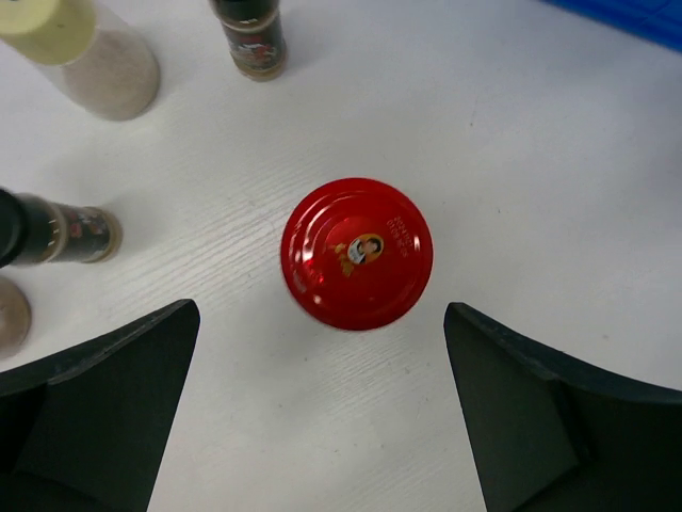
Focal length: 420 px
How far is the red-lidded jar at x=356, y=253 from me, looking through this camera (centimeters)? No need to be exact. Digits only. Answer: 17
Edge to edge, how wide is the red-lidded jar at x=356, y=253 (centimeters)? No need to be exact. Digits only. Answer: 6
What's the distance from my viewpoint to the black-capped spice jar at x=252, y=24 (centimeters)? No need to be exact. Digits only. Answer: 23
